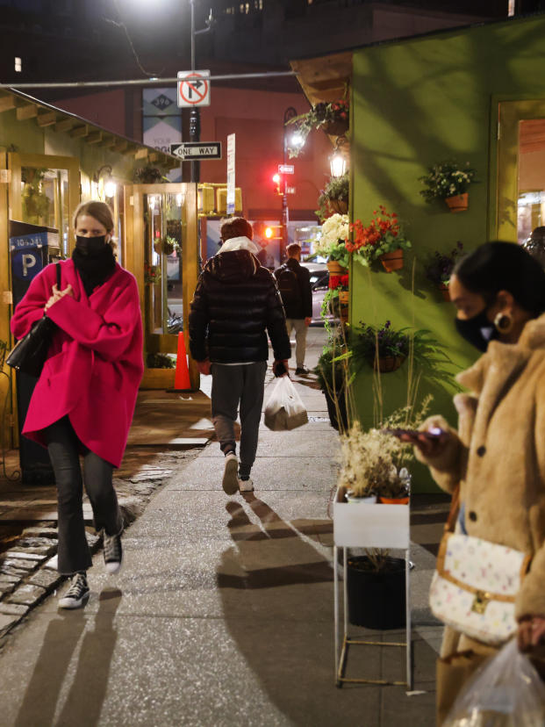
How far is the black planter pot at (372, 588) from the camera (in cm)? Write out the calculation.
Edge pixels: (383, 557), (383, 630)
True size ~ 35.3 cm
Size in pixels = 630 - 557 = 73 px
Focal length ~ 940 px
Distance = focal length * true size / size in pixels = 940 * 35.3 / 73 = 454.5 cm
